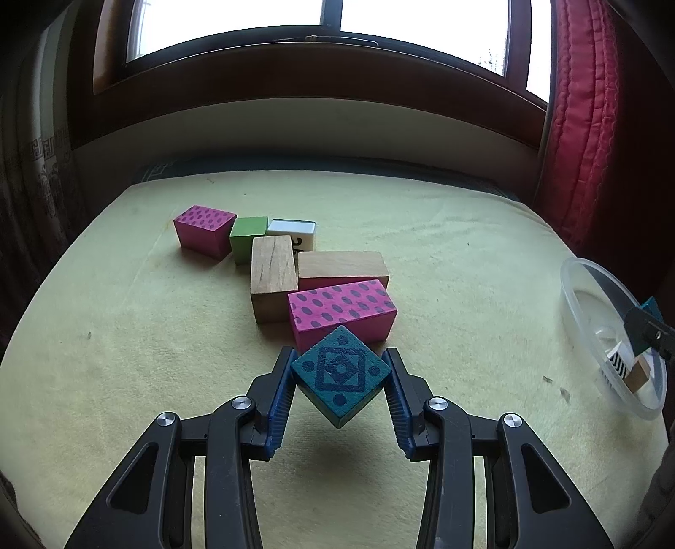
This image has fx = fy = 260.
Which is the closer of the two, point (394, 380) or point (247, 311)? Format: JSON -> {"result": "point (394, 380)"}
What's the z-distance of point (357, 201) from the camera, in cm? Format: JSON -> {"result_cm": 30.2}
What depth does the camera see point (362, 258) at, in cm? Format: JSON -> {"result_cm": 18.0}
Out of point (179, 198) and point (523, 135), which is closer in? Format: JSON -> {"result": "point (179, 198)"}
